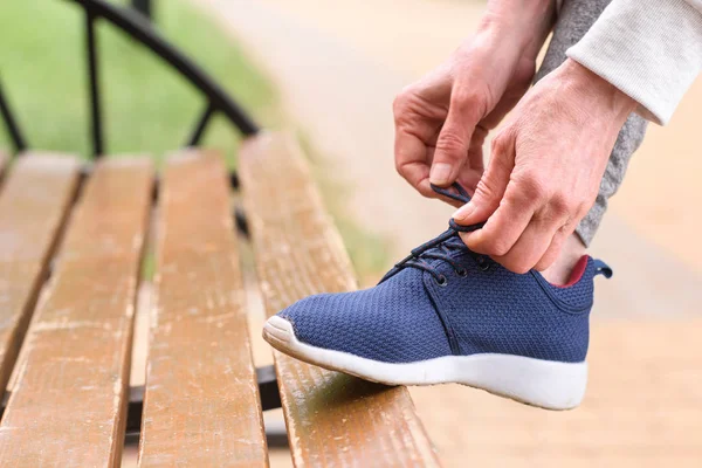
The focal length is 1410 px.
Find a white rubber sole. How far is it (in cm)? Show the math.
Location: (451, 370)
Opposite edges: (263, 337), (584, 389)
Size in the image = sqrt((584 - 263)**2 + (389 - 337)**2) = 325 px
Real size ~ 27.3 cm
Distance = focal length * real size / size in the image = 1410 * 27.3 / 325 = 118.4 cm
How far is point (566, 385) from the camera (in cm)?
123.8
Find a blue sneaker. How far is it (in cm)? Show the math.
Location: (453, 325)
Opposite edges: (266, 323), (589, 330)
Size in the image = sqrt((589 - 266)**2 + (330 - 323)**2) = 323 px
Real size ~ 26.7 cm
Distance = focal length * real size / size in the image = 1410 * 26.7 / 323 = 116.6 cm
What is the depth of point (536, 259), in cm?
111.7
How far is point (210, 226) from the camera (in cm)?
157.7
